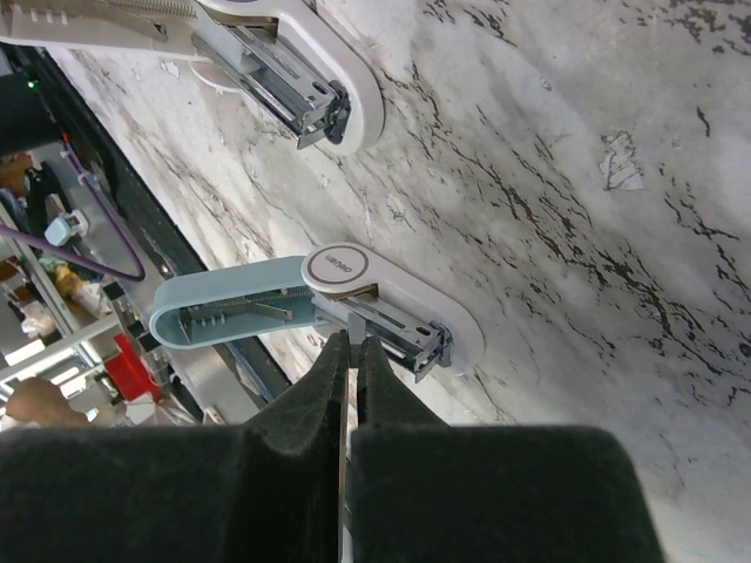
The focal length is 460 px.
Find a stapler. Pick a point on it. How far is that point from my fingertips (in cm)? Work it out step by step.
Where the fingertips would meet: at (361, 345), depth ≈ 14.9 cm
Stapler: at (343, 286), depth ≈ 15.3 cm
Forward = object depth - fingertip depth = 15.3 - 14.9 = 0.4 cm
Right of the fingertips ≈ -0.6 cm
Down from the fingertips ≈ -1.9 cm
Straight-line distance = sqrt(forward^2 + right^2 + down^2) = sqrt(0.4^2 + (-0.6)^2 + (-1.9)^2) = 2.0 cm
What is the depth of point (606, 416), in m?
0.122
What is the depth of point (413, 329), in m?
0.147
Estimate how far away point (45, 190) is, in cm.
73.0
